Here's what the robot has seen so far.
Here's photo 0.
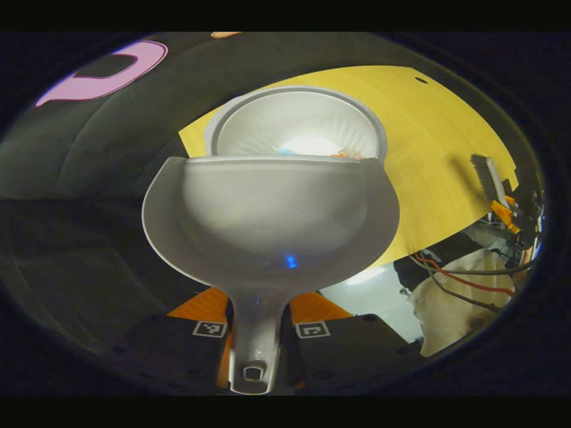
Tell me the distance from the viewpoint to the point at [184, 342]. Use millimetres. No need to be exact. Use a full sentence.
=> The point at [184, 342] is at a depth of 51 mm.
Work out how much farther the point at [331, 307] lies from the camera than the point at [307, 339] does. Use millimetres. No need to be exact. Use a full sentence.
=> Relative to the camera, the point at [331, 307] is deeper than the point at [307, 339] by 36 mm.
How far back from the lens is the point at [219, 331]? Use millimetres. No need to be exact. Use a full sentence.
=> From the viewpoint of this photo, the point at [219, 331] is 65 mm away.
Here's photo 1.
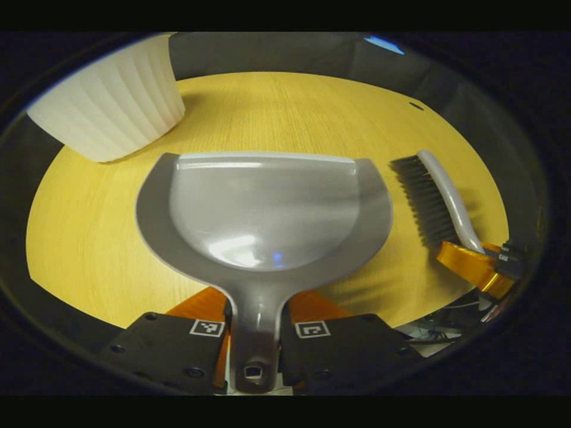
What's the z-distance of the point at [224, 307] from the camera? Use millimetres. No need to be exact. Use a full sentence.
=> From the lens, the point at [224, 307] is about 88 mm away.
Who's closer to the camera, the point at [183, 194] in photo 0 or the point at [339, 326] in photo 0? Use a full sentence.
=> In the depth comparison of the point at [183, 194] in photo 0 and the point at [339, 326] in photo 0, the closer one is the point at [339, 326] in photo 0.
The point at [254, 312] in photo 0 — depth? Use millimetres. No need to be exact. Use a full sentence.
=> Looking through the camera, the point at [254, 312] in photo 0 is about 95 mm away.
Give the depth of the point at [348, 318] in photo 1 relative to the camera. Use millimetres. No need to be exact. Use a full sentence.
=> The photo places the point at [348, 318] in photo 1 at a depth of 76 mm.
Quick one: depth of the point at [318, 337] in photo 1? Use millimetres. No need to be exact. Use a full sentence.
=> The point at [318, 337] in photo 1 lies at roughly 62 mm from the camera.
